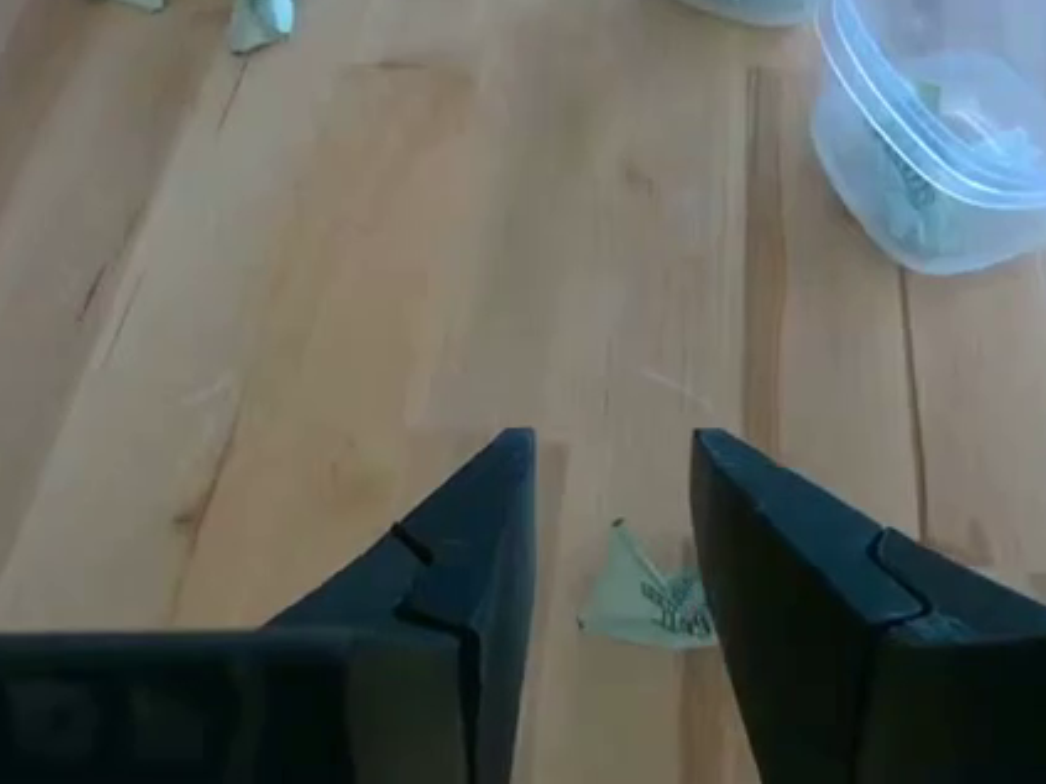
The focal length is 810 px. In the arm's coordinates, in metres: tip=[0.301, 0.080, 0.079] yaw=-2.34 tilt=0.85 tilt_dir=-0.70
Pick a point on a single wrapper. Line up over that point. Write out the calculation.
Single wrapper: at (649, 607)
Going straight down, the gripper lands at: (625, 596)
Offset right in the image ≈ 0.006 m
Offset up in the image ≈ -0.003 m
Image right, in the arm's axes = (cos(yaw), sin(yaw)) = (cos(-2.34), sin(-2.34)) = (-0.696, -0.718)
Image up, in the arm's axes = (-sin(yaw), cos(yaw)) = (0.718, -0.696)
Move = offset right × image right + offset up × image up = 0.006 × (-0.696, -0.718) + (-0.003) × (0.718, -0.696) = (-0.006, -0.002) m
New position = tip + move = (0.301, 0.080) + (-0.006, -0.002) = (0.295, 0.078) m
Distance to move = √((-0.006)² + (-0.002)²) = 0.006 m
Already lined up (within 0.02 m)? 0.006 < 0.02, so yes
